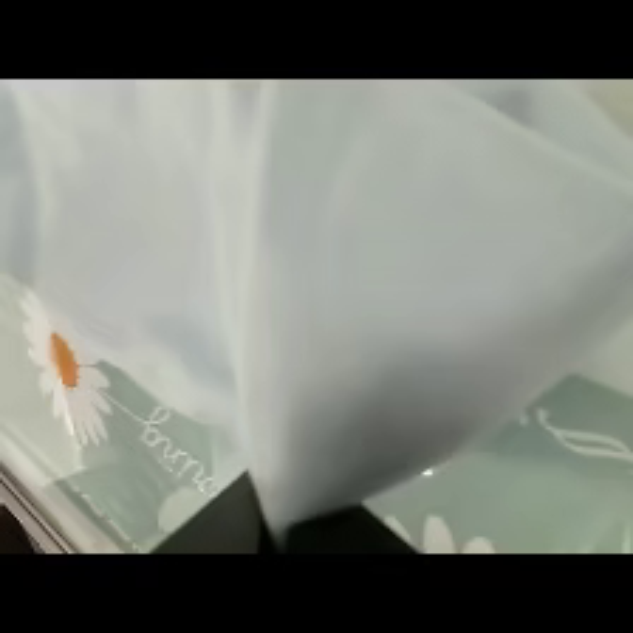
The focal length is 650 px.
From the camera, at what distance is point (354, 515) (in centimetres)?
15.1

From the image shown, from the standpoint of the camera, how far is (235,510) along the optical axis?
15.1 centimetres

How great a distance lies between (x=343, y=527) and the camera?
143mm
